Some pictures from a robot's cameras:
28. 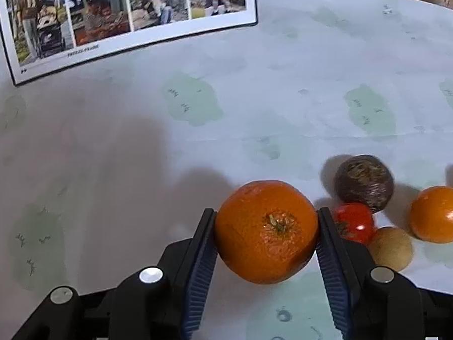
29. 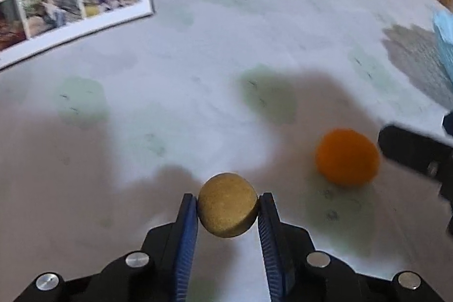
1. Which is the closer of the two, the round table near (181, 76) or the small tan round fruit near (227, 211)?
the small tan round fruit
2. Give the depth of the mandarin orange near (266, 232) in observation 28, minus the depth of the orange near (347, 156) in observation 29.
-7.4 centimetres
